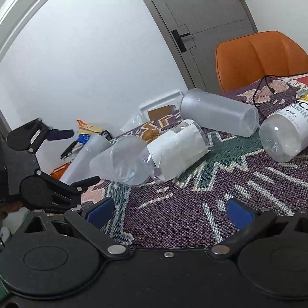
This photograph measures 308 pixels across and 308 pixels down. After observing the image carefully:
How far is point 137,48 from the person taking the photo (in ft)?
4.819

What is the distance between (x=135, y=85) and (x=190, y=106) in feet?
4.870

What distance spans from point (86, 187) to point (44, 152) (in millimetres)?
2495

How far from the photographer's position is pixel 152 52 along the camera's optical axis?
147.0cm

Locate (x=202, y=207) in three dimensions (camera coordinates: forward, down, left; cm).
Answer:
(20.7, 6.7, -5.9)

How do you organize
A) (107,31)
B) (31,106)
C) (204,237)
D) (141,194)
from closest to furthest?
1. (204,237)
2. (141,194)
3. (107,31)
4. (31,106)

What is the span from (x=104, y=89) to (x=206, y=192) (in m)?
1.765

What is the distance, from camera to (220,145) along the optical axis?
28.9 cm

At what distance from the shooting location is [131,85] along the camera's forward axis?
5.506 feet

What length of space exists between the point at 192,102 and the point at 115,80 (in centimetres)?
155.2

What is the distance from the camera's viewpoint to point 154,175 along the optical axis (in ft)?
0.879

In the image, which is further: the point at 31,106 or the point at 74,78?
the point at 31,106

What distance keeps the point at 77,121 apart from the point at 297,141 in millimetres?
2121

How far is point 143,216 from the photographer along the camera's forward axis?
0.806 feet

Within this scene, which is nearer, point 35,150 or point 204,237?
point 204,237

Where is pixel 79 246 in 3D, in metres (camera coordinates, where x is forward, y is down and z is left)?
(0.055, 0.034, 0.029)

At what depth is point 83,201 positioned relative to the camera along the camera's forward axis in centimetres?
35.8

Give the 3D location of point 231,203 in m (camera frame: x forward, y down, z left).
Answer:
(0.115, 0.036, -0.056)

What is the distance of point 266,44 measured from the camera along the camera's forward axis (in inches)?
22.10

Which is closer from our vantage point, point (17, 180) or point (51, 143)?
point (17, 180)

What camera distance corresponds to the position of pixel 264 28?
1.002 meters

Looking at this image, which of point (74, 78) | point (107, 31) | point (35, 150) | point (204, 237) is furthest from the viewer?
point (74, 78)

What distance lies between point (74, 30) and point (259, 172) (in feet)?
6.641
